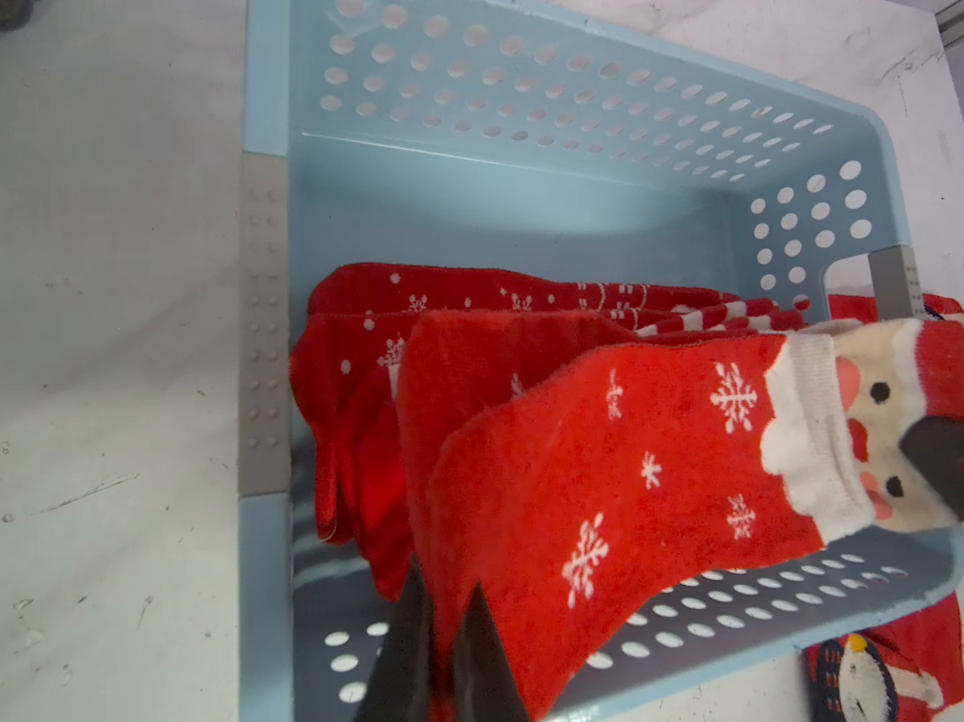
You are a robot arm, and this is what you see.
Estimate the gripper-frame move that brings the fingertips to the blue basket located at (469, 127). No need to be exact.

10mm right; 69mm up; 169mm forward.

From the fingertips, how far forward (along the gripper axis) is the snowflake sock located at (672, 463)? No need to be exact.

62mm.

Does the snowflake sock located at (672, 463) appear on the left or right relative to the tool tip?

Right.

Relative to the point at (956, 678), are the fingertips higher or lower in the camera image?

Higher.

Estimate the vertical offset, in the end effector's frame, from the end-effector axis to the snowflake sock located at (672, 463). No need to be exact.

23mm down.

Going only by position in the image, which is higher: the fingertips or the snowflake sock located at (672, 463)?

The snowflake sock located at (672, 463).

